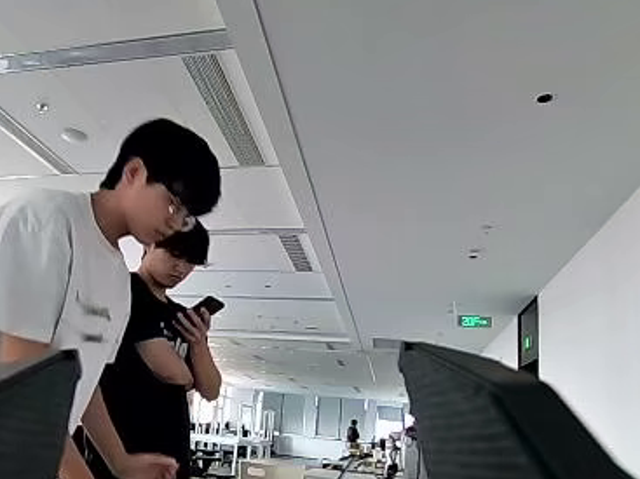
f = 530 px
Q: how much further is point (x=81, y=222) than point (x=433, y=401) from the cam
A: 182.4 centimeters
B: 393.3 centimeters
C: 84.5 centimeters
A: C
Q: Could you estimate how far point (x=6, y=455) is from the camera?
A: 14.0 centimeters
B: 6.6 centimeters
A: B
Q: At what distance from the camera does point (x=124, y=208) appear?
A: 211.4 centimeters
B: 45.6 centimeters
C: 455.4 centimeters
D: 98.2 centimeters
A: D
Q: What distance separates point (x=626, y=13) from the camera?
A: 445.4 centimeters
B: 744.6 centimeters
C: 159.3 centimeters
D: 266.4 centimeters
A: C
